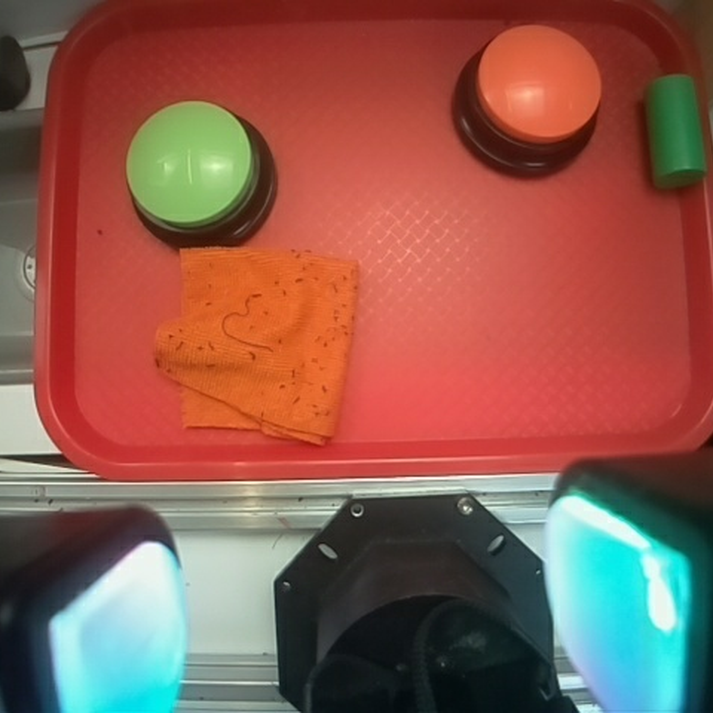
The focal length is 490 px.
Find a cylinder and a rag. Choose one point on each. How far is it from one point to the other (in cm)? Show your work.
Cylinder: pixel (675, 129), depth ≈ 27.5 cm
Rag: pixel (262, 342), depth ≈ 26.2 cm
Offset in the image plane ≈ 27.0 cm
Depth offset = 27.5 - 26.2 = 1.3 cm
Distance = √(offset in the image plane² + depth offset²) = √(27.0² + 1.3²) = 27.0 cm
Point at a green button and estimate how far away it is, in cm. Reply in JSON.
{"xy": [195, 168], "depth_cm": 25.6}
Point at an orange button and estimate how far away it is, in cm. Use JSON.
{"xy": [535, 89], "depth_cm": 25.7}
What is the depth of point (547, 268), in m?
0.29
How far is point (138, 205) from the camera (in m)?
0.26
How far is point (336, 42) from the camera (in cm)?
29.6
